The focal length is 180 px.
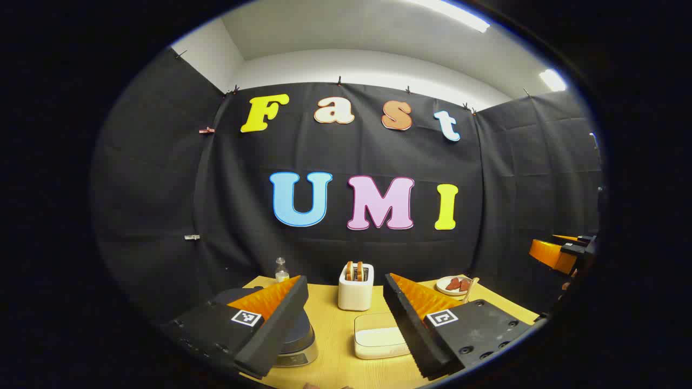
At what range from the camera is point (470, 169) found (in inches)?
32.59

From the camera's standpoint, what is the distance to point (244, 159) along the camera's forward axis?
0.850 m

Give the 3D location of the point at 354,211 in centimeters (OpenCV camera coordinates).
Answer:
(4.5, 8.0, 85.9)

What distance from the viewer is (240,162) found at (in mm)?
845

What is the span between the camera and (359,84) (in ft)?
2.975

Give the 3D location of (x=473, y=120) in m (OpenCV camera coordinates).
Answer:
(0.902, -0.617, 0.853)

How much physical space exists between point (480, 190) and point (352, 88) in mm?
1086

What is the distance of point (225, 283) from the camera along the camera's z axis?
2.365 ft

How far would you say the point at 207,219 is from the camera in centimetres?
76.5

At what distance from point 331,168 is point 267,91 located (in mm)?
816

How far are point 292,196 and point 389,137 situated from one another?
25.12 inches

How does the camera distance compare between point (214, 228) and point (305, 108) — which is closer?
point (214, 228)

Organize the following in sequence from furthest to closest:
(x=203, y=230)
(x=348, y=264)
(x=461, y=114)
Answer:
(x=461, y=114)
(x=203, y=230)
(x=348, y=264)

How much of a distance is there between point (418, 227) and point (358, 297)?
0.524 metres

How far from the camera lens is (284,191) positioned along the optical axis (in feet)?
2.797

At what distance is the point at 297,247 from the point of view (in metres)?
0.833

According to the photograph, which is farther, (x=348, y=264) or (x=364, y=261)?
(x=364, y=261)

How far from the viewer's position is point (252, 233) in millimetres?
807

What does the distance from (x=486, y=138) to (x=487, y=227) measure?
0.641 m

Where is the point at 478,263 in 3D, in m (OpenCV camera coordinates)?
(0.756, 0.426, 0.694)

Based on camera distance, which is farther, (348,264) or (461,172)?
(461,172)

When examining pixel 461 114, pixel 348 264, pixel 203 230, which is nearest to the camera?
pixel 348 264

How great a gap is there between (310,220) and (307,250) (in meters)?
0.181
